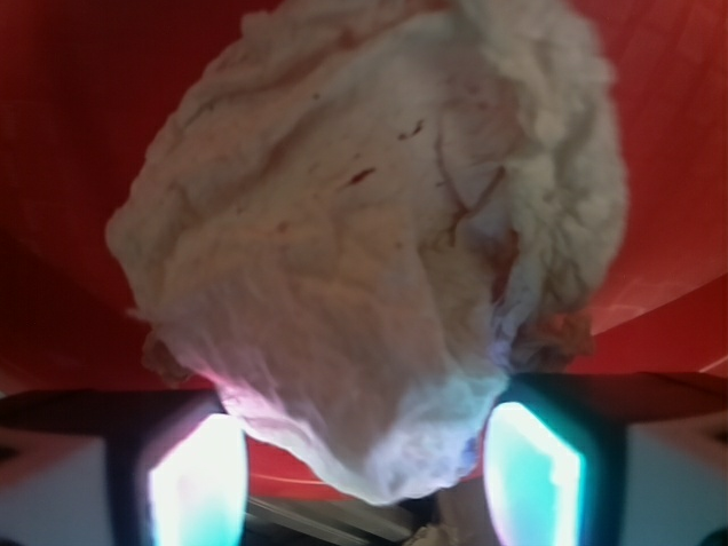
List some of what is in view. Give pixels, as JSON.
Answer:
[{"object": "white paper", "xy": [377, 238]}]

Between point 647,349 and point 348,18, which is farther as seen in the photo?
point 647,349

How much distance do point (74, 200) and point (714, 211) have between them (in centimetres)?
11.2

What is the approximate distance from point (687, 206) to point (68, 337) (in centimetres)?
11.5

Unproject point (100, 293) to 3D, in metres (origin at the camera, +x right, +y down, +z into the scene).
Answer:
(-0.048, 0.004, 0.064)

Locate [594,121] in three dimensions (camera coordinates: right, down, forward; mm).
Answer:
(32, -21, 51)

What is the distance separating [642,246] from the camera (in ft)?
0.235

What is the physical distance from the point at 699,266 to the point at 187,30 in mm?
102

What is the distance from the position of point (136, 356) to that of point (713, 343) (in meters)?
0.117

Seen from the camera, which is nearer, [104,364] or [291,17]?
[291,17]

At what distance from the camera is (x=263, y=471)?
0.272 ft

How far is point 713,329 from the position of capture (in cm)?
7.5

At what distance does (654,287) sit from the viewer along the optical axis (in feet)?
0.258

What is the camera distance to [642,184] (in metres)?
0.062

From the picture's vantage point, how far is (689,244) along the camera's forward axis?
0.238ft

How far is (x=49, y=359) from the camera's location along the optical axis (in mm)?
60

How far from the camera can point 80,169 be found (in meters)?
0.051
